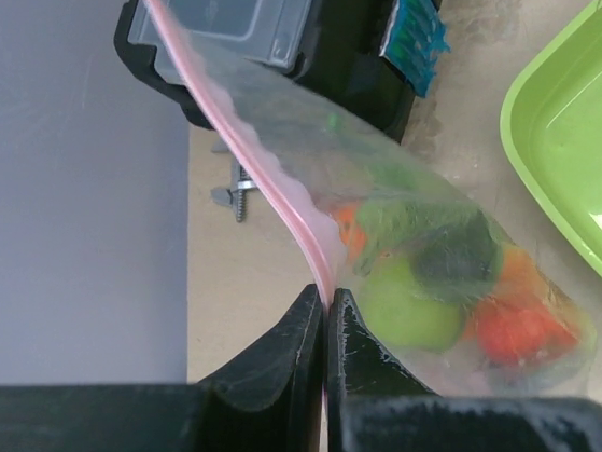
[request] is pixel (15,196) closer than 37 inches to the camera
[reply] Yes
[request] in the picture how much farther away pixel (85,251) is than pixel (574,162)
[reply] The gap is 3.6 inches.
[request] Which lies at the greater depth: pixel (175,249) or pixel (531,150)?
[reply] Pixel (175,249).
[request] How far off is pixel (15,196) from pixel (175,249)?
[reply] That's roughly 7.3 inches.
